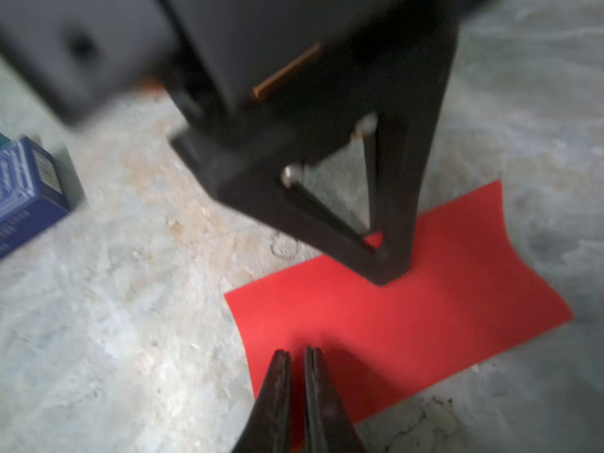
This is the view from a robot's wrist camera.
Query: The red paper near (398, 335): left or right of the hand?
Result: right
